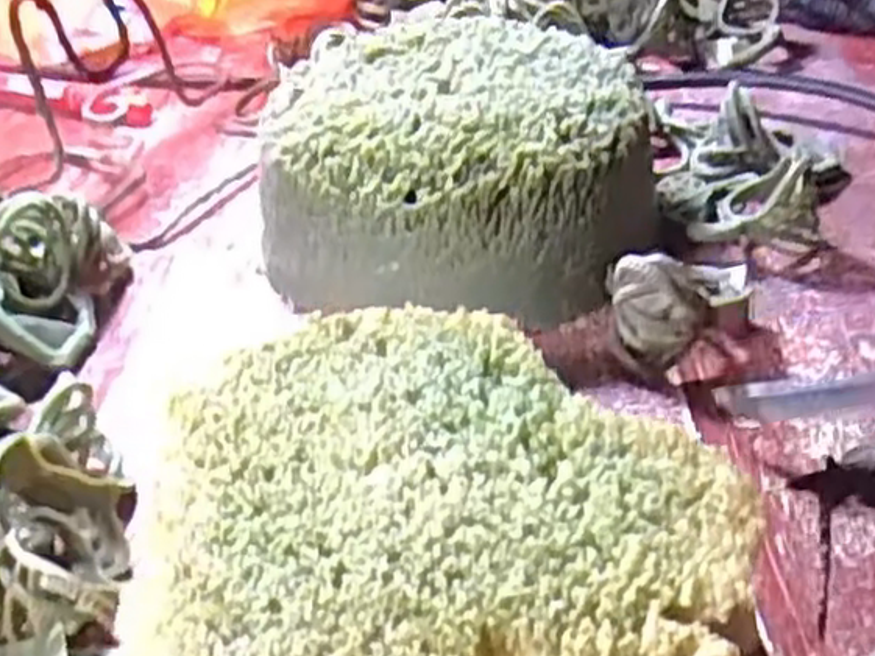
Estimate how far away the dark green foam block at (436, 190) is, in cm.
29.0
